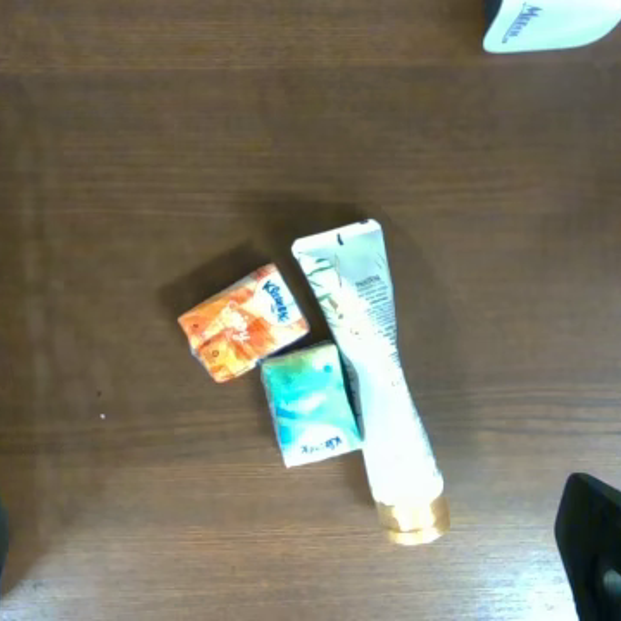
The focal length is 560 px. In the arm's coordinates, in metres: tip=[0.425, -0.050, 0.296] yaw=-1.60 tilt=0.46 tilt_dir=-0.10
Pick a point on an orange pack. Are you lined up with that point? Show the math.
Orange pack: at (244, 321)
Where the gripper would land: (270, 363)
Offset right in the image: about -0.018 m
Offset up in the image: about 0.027 m
Image right, in the arm's axes = (cos(yaw), sin(yaw)) = (cos(-1.60), sin(-1.60)) = (-0.029, -1.000)
Image up, in the arm's axes = (-sin(yaw), cos(yaw)) = (1.000, -0.029)
Move = offset right * image right + offset up * image up = -0.018 * (-0.029, -1.000) + 0.027 * (1.000, -0.029) = (0.028, 0.017) m
Goal = tip + move = (0.425, -0.050) + (0.028, 0.017) = (0.453, -0.033) m
Distance to move = sqrt(0.028^2 + 0.017^2) = 0.033 m
Lined up (within 0.02 m)? 0.033 >= 0.02, so no
